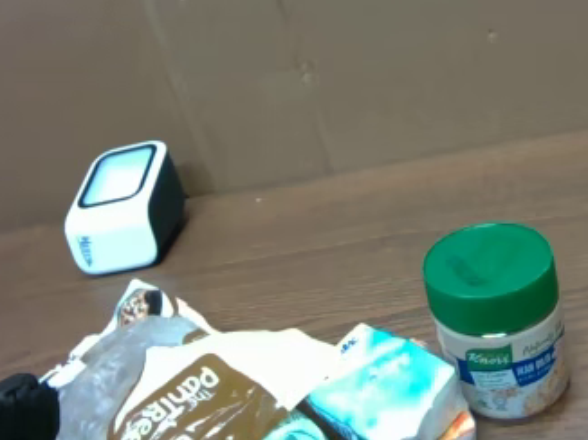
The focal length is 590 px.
Question: How far in front of the tool tip does the green-lidded jar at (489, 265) sit along the approach axis, ignoring sideways offset, in mm?
Answer: 173

Question: How far left or right should I steer the arm to line up with the green-lidded jar, in mm? Positive means right.
Answer: 63

